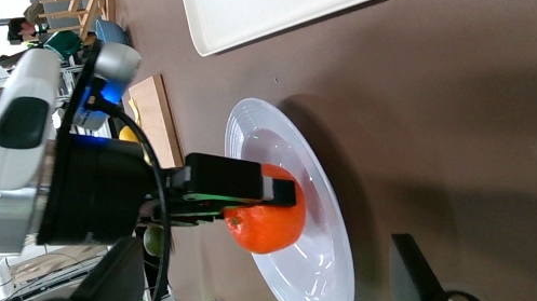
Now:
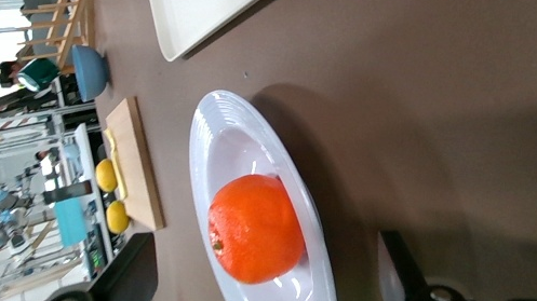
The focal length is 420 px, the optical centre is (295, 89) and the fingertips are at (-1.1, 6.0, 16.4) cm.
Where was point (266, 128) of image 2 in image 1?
[296, 134]
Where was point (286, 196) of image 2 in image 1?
[312, 188]
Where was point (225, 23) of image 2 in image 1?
[258, 37]
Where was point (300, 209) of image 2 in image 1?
[324, 197]
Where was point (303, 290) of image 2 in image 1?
[324, 260]
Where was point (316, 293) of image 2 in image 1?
[335, 264]
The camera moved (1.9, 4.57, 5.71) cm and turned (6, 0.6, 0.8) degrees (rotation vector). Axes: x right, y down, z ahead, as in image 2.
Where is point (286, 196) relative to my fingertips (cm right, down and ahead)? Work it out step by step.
Same point in image 1: (312, 188)
Lens distortion: small
Without the rotation = (312, 188) rotated by (-6, -0.6, -0.8) degrees = (310, 236)
Shift in y = 236 - 196 = 40 px
Pixels from centre = 236 - 89 = 147 px
Depth = (focal length · move down - pixels from centre · move ahead) / shift = (420 · 4.57 - 147 · 5.71) / 40 = (1919.4 - 839.37) / 40 = 1080.03 / 40 = 27.0 cm
Right of the camera = (x - centre x) · depth / focal length = (286 - 295) · 27.0 / 420 = -0.6 cm
Down from the camera = (y - centre y) · depth / focal length = (196 - 89) · 27.0 / 420 = 6.9 cm
Offset = (right, down, depth) - fingertips = (-0.6, 6.9, 27.0) - (-1.1, 6.0, 16.4) = (0.5, 0.9, 10.6) cm
Between the fingers? no
